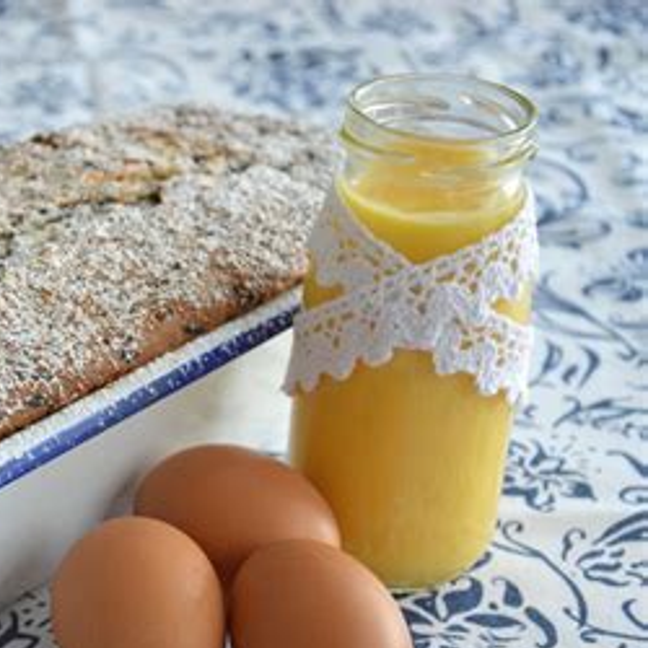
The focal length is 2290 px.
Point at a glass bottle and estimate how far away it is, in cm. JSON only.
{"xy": [400, 403], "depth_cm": 63.9}
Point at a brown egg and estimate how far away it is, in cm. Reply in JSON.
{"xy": [320, 644], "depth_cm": 58.2}
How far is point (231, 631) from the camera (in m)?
0.605
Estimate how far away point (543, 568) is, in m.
0.681
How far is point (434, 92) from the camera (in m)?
0.651
